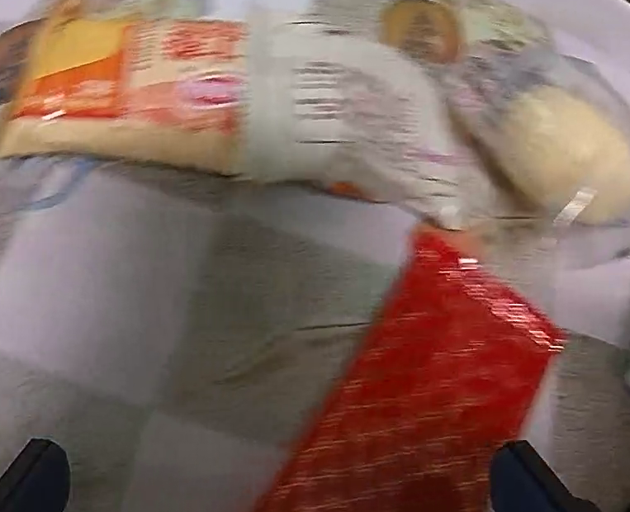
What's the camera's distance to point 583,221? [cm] 18.4 centimetres
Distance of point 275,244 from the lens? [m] 0.158 metres
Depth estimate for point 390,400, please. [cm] 13.9 centimetres
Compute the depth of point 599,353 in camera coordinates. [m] 0.168 metres
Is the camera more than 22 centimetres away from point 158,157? nope
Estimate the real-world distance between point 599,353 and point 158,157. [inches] 6.8 inches
